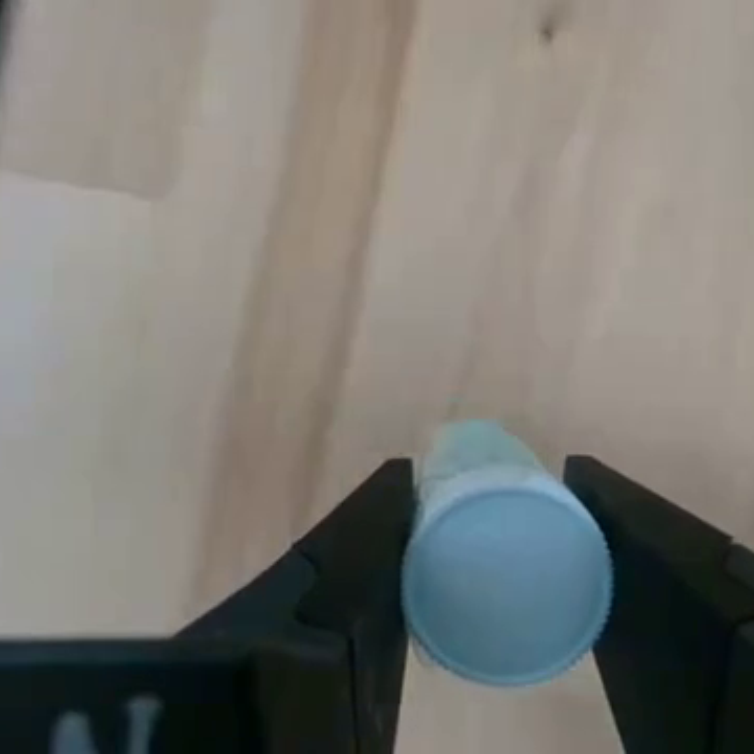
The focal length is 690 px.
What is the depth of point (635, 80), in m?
0.148
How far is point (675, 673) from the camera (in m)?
0.071
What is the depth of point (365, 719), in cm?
6.2
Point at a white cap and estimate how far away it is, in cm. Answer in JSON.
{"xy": [509, 570], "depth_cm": 8.2}
